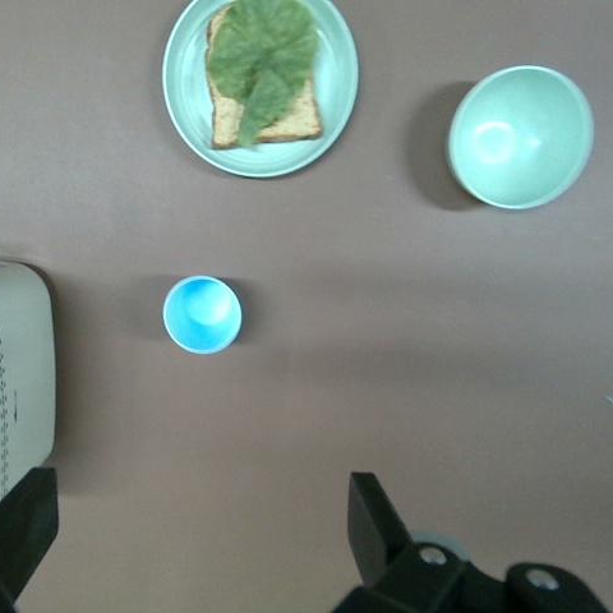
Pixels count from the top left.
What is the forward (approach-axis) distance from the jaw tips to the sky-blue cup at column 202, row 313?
407 millimeters

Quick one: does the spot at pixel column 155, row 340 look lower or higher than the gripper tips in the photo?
higher

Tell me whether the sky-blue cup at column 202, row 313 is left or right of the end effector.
left

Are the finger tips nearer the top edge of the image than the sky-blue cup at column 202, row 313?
no

